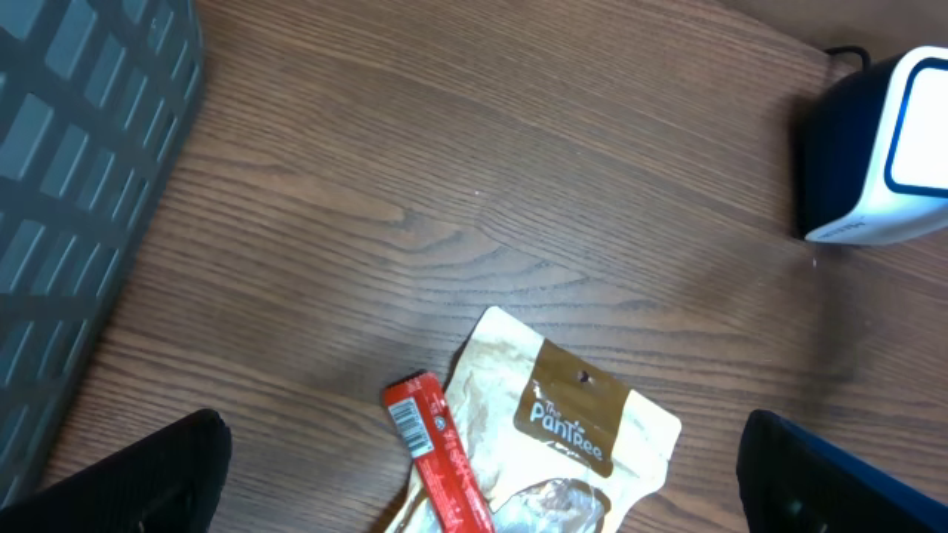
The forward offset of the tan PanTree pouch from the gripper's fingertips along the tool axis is 5.6 inches.
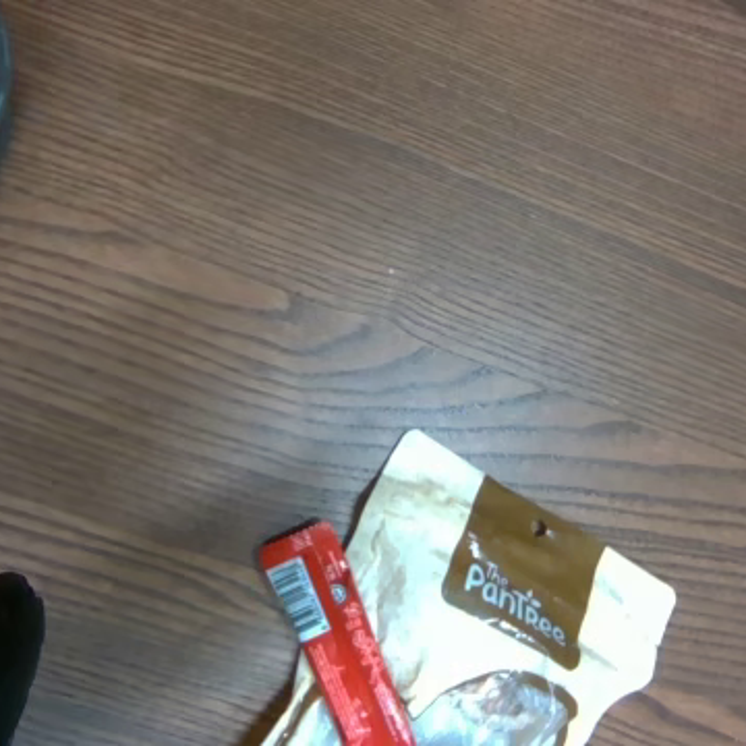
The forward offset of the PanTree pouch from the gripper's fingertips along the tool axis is 5.6 inches.
